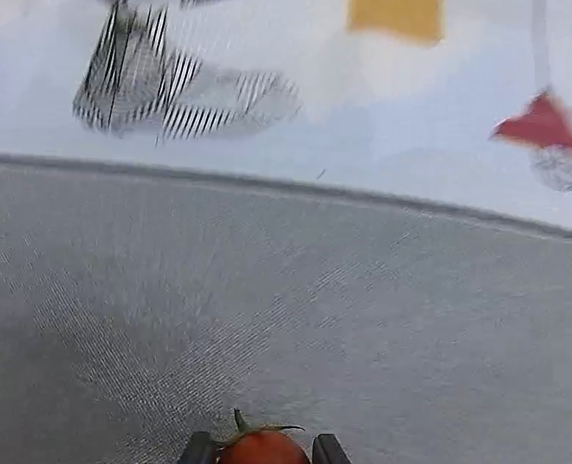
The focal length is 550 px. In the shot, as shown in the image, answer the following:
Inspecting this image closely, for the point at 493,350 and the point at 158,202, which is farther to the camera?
the point at 158,202

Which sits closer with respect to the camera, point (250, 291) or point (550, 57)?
point (250, 291)

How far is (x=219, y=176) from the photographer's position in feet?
0.869

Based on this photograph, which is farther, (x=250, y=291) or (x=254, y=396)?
(x=250, y=291)

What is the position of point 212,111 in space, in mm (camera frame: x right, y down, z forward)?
(-39, -65, 288)

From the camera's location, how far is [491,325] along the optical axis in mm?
227

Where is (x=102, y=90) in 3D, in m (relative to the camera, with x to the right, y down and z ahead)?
(-0.102, -0.083, 0.291)

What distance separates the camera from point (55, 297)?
8.77 inches

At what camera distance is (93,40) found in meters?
0.309

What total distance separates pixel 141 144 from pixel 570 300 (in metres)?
0.226

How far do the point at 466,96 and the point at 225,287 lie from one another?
183mm

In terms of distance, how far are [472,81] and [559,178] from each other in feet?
0.256

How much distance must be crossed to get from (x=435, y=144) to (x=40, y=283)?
20.8cm

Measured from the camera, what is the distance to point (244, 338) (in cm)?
21.8

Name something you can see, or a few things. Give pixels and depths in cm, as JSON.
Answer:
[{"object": "grey cloth", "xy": [354, 300], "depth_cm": 23.1}]

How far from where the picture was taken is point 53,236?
0.789 feet

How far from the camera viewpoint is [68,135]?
0.276 meters

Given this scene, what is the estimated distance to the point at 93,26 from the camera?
0.314 m
